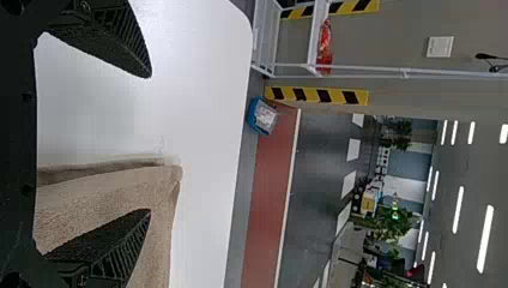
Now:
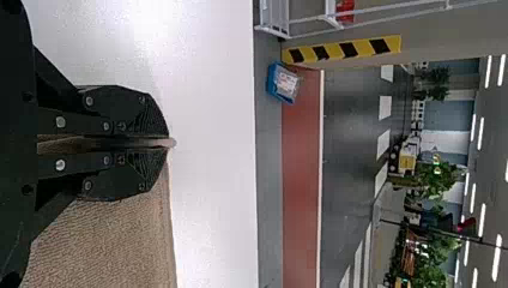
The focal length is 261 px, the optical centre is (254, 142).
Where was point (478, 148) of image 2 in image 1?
[432, 198]
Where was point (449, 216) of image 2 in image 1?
[402, 261]
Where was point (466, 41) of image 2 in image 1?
[419, 105]
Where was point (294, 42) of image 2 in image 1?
[277, 82]
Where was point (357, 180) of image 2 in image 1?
[321, 216]
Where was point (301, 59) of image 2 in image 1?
[281, 97]
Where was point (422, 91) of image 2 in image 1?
[388, 139]
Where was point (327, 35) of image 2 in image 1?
[307, 80]
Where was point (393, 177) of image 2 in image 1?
[355, 217]
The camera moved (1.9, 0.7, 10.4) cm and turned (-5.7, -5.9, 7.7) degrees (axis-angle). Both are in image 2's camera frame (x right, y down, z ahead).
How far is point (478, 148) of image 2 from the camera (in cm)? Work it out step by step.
Match in image 1: (432, 198)
Lens distortion: small
With the camera's turn undone = (432, 198) rotated by (5.7, 5.9, -7.7) degrees = (477, 147)
Shift in x = 477 − 478 = -1 px, too small to triangulate
Depth by eye ≈ 982.5 cm
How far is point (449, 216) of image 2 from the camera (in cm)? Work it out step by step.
Match in image 1: (402, 261)
Lens distortion: small
With the camera's turn undone = (402, 261) rotated by (5.7, 5.9, -7.7) degrees = (447, 215)
Shift in x = 447 − 449 = -2 px, too small to triangulate
Depth by eye ≈ 533.6 cm
